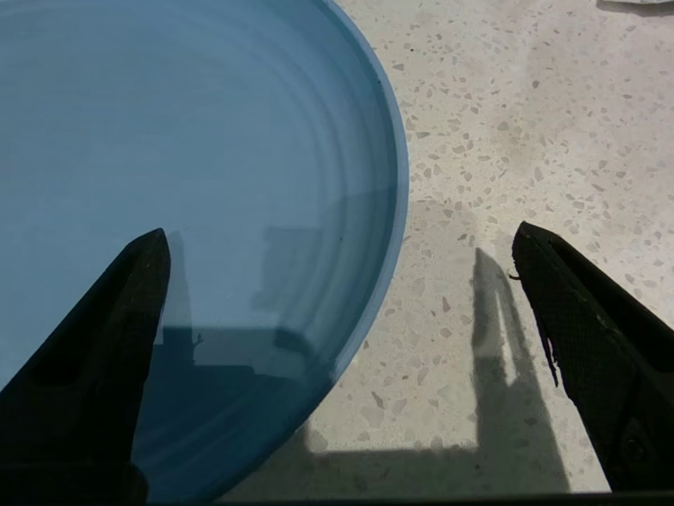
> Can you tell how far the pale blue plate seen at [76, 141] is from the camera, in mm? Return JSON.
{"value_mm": 150}
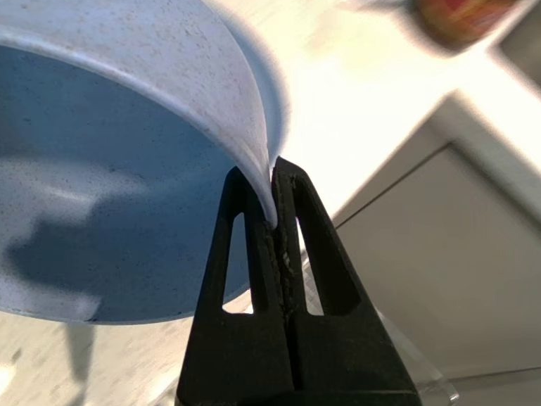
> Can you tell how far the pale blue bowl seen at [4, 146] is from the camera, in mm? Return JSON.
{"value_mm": 168}
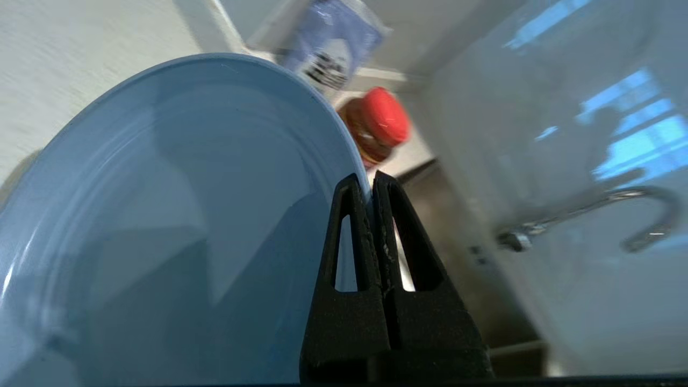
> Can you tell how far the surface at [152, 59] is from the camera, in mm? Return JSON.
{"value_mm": 358}
